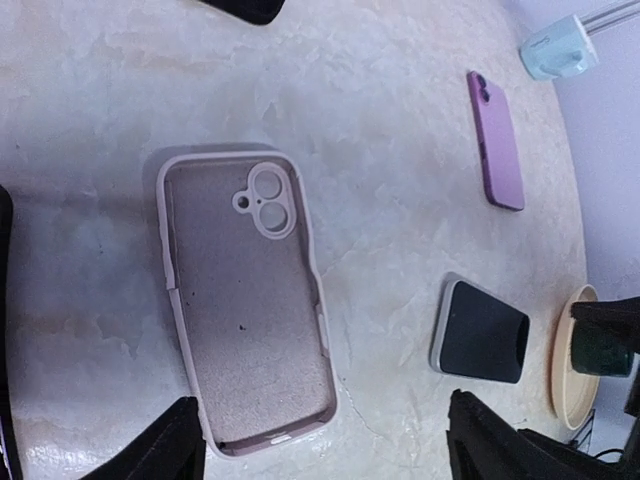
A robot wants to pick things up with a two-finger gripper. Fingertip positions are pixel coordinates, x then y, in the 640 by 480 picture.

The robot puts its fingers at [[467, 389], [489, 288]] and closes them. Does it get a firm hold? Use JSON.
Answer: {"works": true}

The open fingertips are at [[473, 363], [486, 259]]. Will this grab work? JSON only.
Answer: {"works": false, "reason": "finger_hits_object"}

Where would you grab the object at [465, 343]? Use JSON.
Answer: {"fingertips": [[476, 390], [493, 289]]}

